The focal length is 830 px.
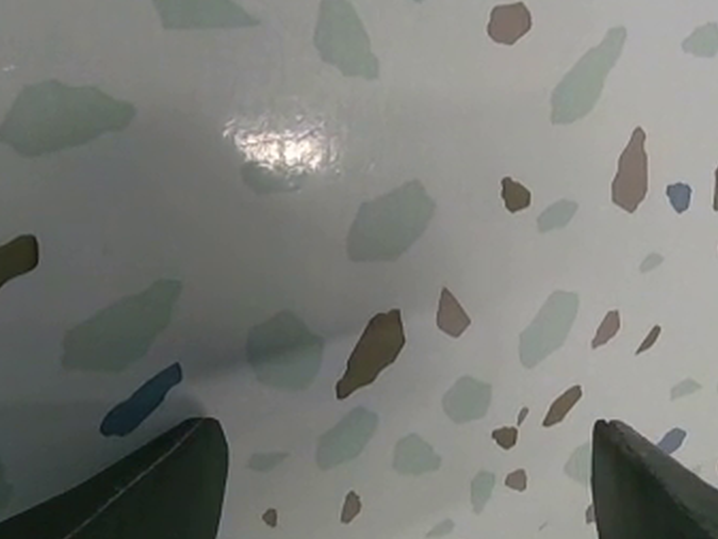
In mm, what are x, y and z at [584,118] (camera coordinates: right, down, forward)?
(47, -32, 171)

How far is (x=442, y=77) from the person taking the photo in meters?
0.15

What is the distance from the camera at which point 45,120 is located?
118 millimetres

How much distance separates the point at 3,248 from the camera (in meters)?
0.12

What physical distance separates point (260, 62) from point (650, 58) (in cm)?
9.0

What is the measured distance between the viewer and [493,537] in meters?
0.22

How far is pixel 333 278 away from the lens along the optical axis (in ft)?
0.51

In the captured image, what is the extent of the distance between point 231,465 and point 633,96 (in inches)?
4.47

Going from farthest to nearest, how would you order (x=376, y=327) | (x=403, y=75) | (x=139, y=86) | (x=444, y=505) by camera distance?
(x=444, y=505) → (x=376, y=327) → (x=403, y=75) → (x=139, y=86)

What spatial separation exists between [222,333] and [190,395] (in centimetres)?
1.3

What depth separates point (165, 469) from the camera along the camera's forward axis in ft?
0.39

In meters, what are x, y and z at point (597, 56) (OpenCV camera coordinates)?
(0.049, -0.043, 0.166)

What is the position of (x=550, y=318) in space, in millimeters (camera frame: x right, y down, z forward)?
(45, 11, 192)

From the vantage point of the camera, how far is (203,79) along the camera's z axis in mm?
127

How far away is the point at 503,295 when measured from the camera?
18.0 cm

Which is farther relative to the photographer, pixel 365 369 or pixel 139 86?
pixel 365 369

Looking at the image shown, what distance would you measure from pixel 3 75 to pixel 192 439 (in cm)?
5.9

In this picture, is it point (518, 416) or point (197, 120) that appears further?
point (518, 416)

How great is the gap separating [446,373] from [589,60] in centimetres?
7.2

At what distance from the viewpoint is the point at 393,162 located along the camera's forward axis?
151 mm

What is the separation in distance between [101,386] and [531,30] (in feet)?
0.32

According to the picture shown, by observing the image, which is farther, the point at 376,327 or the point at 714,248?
the point at 714,248

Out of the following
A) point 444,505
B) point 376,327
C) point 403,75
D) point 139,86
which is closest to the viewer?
point 139,86
